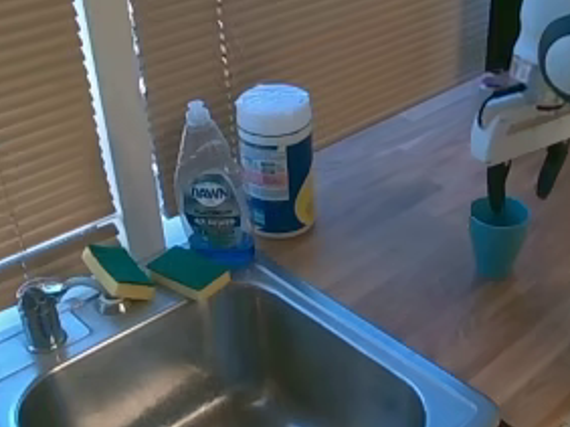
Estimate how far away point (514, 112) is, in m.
0.97
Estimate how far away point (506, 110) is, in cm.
96.3
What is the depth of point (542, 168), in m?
1.10
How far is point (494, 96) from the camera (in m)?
0.96
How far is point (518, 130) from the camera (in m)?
0.99
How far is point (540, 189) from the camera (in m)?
1.12
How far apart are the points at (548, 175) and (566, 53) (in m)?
0.31
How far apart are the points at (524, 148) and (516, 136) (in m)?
0.03
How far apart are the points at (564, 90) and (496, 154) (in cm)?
16.8
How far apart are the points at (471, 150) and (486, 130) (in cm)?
3.8
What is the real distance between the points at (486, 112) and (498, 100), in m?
0.02
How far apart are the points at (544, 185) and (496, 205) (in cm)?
9.0
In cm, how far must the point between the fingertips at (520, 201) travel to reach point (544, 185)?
4.2
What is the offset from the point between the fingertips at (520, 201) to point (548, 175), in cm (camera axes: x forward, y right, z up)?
-0.3, 3.7, 3.6
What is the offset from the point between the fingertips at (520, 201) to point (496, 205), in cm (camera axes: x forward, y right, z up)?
-3.4, -3.9, -0.5
